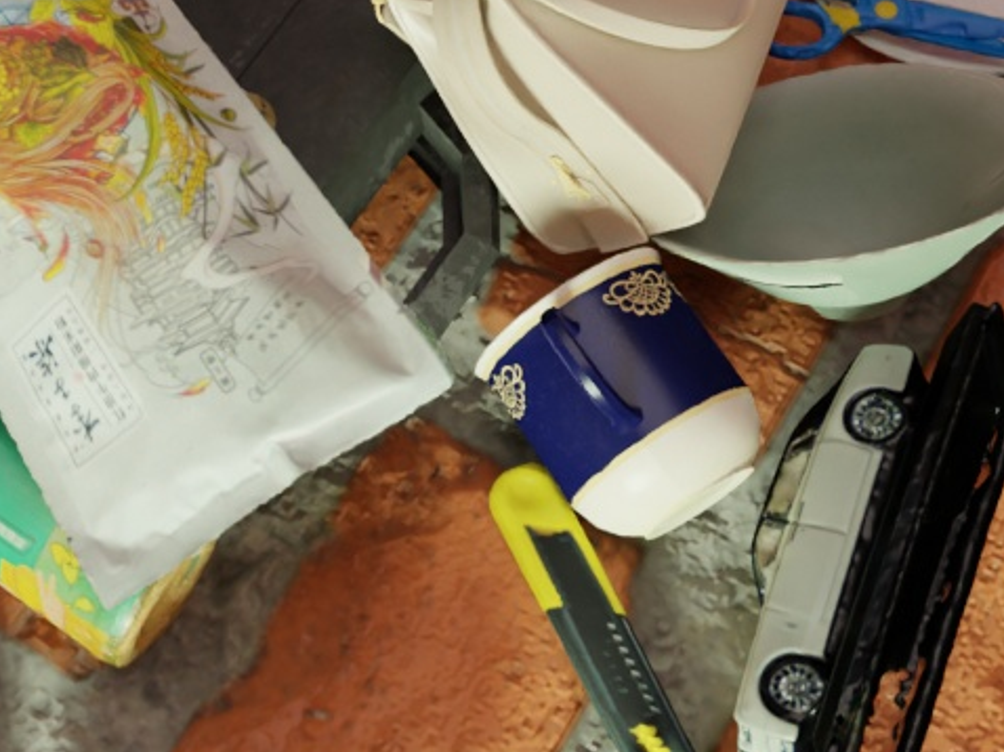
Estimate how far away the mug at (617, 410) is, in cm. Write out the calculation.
Opposite edges: (551, 291), (701, 513)
True span: about 10.2 cm
Span in the image = sqrt((701 - 551)^2 + (513 - 291)^2) = 268 px
Focal length: about 1930 px
Distance from the camera = focal length * true span / span in the image = 1930 * 10.2 / 268 = 73.5 cm
